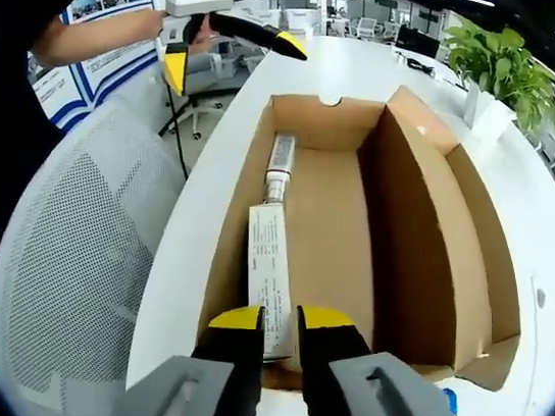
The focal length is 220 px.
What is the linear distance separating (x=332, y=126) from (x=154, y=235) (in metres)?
0.286

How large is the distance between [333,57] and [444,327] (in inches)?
35.31

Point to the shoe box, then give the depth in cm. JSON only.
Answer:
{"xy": [362, 225], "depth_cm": 23.0}

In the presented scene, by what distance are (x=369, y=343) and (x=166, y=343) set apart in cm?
19.8

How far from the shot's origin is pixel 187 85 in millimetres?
1507

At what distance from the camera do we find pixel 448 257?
0.109 m

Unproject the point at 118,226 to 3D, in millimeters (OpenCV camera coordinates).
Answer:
(-195, 22, 212)

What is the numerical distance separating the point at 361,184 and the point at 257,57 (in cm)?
228.3

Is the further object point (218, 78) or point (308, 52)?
point (218, 78)

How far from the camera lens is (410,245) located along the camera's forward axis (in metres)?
0.163

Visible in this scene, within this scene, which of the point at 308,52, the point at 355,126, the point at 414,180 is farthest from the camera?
the point at 308,52

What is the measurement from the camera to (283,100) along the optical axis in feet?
0.832

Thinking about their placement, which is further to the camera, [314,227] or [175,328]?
[314,227]

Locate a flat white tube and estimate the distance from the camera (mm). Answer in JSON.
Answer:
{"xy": [267, 276], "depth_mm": 130}

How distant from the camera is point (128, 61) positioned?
3.588 ft

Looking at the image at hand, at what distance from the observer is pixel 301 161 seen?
0.295 metres

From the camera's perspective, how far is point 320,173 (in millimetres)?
280

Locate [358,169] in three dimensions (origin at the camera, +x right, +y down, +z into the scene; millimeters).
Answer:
(113, -54, 282)

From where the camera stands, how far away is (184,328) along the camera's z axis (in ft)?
0.575
